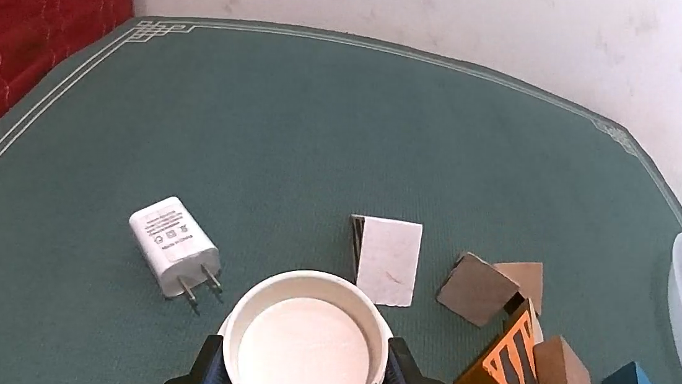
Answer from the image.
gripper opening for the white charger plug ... 3 cm
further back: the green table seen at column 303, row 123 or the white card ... the green table
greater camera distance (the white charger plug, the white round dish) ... the white charger plug
